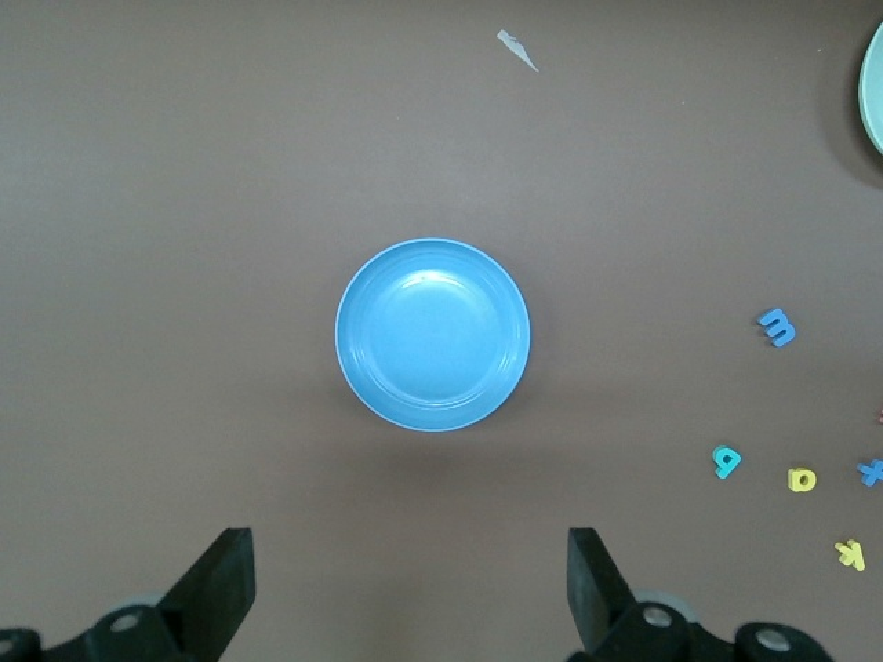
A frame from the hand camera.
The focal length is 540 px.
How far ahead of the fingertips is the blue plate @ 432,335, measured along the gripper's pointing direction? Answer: 40.1 centimetres forward.
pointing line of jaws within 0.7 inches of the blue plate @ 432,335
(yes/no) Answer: no
